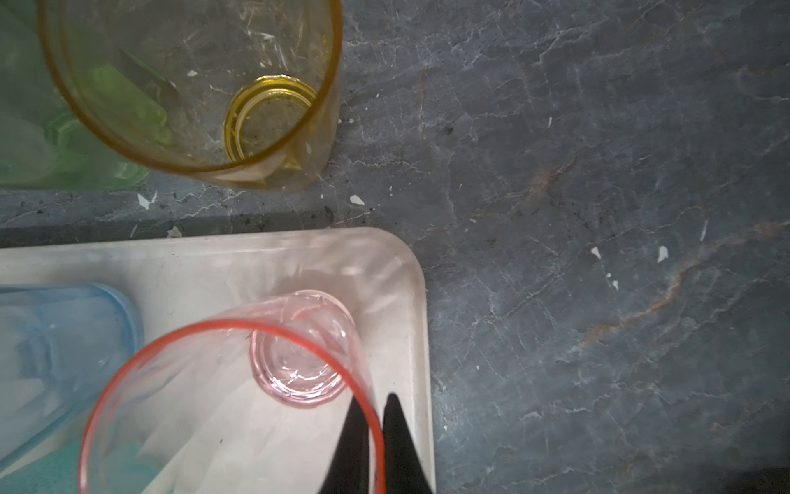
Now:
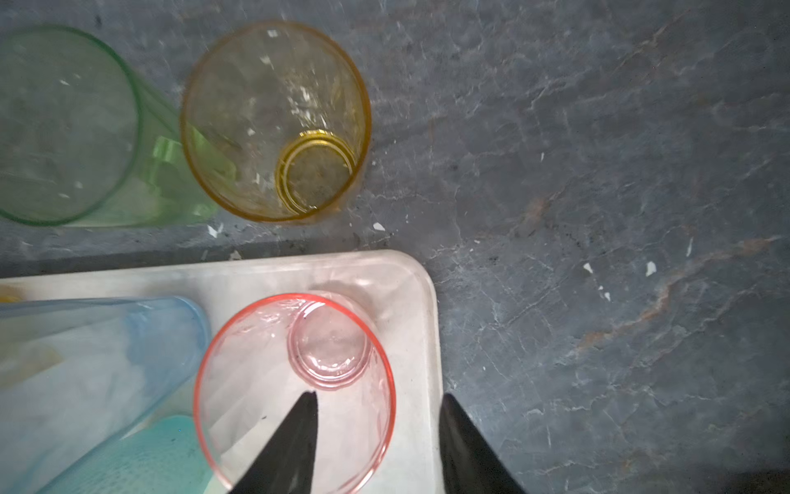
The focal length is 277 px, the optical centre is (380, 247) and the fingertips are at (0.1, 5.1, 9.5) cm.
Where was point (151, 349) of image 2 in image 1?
[56, 350]
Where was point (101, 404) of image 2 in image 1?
out of view
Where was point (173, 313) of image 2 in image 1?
[88, 304]
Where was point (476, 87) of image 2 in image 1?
[476, 33]
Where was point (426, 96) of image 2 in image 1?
[416, 40]
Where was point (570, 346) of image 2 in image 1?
[573, 341]
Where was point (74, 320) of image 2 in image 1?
out of view
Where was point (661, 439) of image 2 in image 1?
[665, 440]
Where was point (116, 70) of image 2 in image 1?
out of view
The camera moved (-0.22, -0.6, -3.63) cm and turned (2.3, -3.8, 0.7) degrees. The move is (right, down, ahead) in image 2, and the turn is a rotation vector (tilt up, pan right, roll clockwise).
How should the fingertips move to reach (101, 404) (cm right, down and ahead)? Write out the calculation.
Same point in image 1: out of view, so can't triangulate
Depth by eye ≈ 11.7 cm
Right of the camera ≈ -11.8 cm
Down from the camera ≈ 6.2 cm
Offset = (right, down, depth) − fingertips = (-11.8, 6.2, 11.7) − (0.1, 5.1, 9.5) = (-11.9, 1.1, 2.2) cm
Would the fingertips close on that exact spot? no
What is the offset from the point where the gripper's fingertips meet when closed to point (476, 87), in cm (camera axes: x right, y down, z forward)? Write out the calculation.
Same point in image 1: (476, 33)
Lens distortion: small
With the camera's turn undone = (476, 33) rotated by (-2.3, 3.8, -0.7) degrees = (491, 44)
Shift in y = 44 − 87 = -43 px
Pixels from centre = 44 − 247 = -203 px
Depth = (focal length × move down − pixels from centre × move ahead) / shift = (277 × (-0.6) − (-203) × (-3.63)) / (-43) = (-166.2 − 736.89) / (-43) = -903.09 / (-43) = 21.0 cm
Right of the camera ≈ 7.3 cm
Down from the camera ≈ -11.3 cm
Offset = (right, down, depth) − fingertips = (7.3, -11.3, 21.0) − (0.1, 5.1, 9.5) = (7.2, -16.4, 11.5) cm
Would the fingertips close on that exact spot? no
